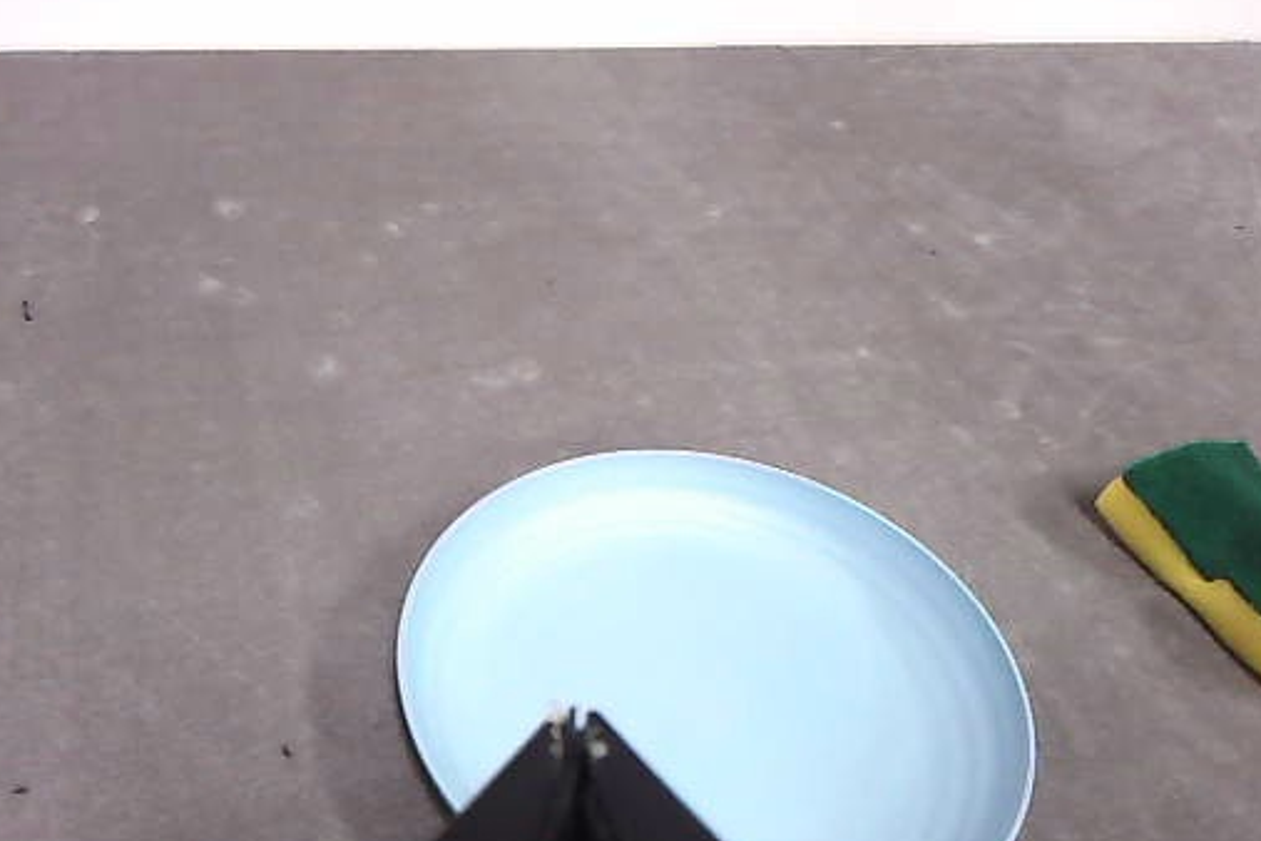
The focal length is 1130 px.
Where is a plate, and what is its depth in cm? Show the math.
Position in the image: (802, 670)
Edge pixels: (418, 570), (1030, 780)
Size in pixels = sqrt((1030 - 418)**2 + (780 - 570)**2) = 647 px
Real size ~ 20.2 cm
Depth = focal length * real size / size in pixels = 1130 * 20.2 / 647 = 35.3 cm
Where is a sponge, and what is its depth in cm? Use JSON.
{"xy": [1200, 513], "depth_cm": 44.0}
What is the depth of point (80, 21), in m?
0.677
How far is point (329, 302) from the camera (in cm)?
52.9
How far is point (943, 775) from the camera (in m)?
0.359
